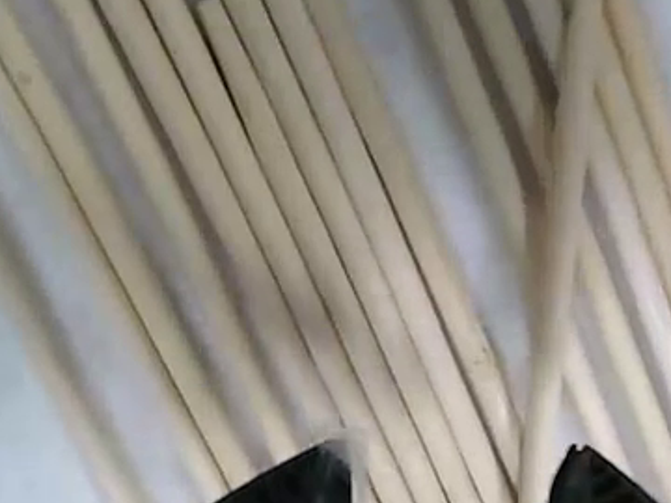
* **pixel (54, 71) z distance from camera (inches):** 5
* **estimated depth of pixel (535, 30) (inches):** 5
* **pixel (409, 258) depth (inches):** 6
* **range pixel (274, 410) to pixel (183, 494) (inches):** 1
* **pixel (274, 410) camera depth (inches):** 6
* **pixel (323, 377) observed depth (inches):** 6
